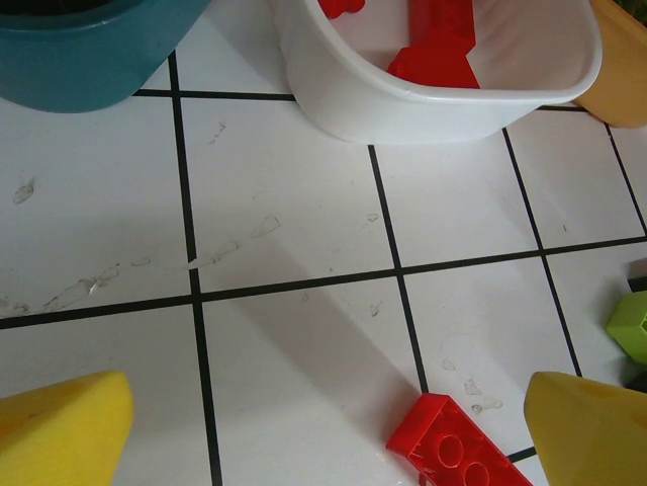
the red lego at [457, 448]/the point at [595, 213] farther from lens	The point at [595, 213]
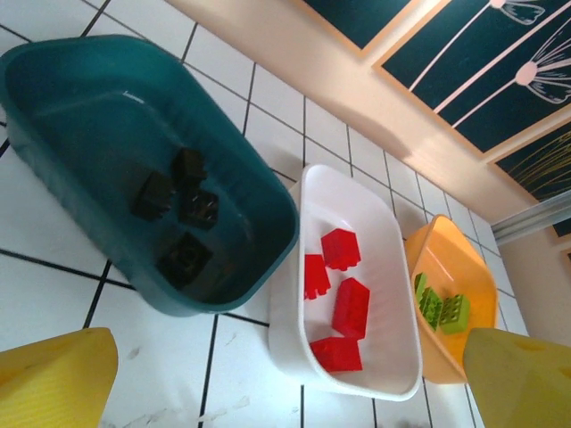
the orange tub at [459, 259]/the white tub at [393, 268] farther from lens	The orange tub
